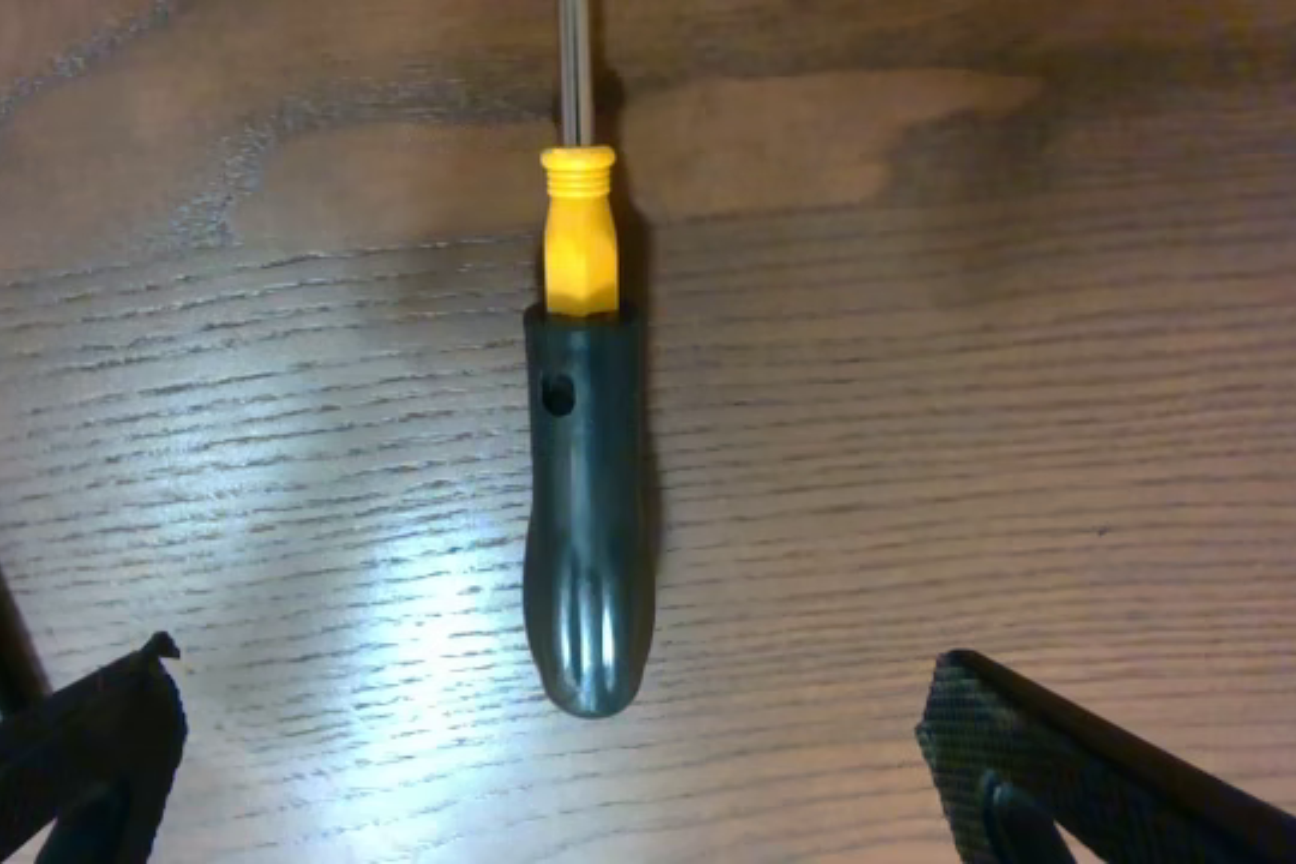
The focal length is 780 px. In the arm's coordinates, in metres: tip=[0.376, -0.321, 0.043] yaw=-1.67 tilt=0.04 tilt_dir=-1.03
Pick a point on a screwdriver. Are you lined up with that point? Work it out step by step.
Screwdriver: pixel (586, 536)
Going straight down, the gripper lands at: (538, 548)
Offset right in the image ≈ 0.008 m
Offset up in the image ≈ 0.004 m
Image right, in the arm's axes = (cos(yaw), sin(yaw)) = (cos(-1.67), sin(-1.67)) = (-0.099, -0.995)
Image up, in the arm's axes = (-sin(yaw), cos(yaw)) = (0.995, -0.099)
Move = offset right × image right + offset up × image up = 0.008 × (-0.099, -0.995) + 0.004 × (0.995, -0.099) = (0.003, -0.008) m
New position = tip + move = (0.376, -0.321) + (0.003, -0.008) = (0.379, -0.329) m
Length of the move = √(0.003² + (-0.008)²) = 0.009 m
Lined up (within 0.02 m)? 0.009 < 0.02, so yes
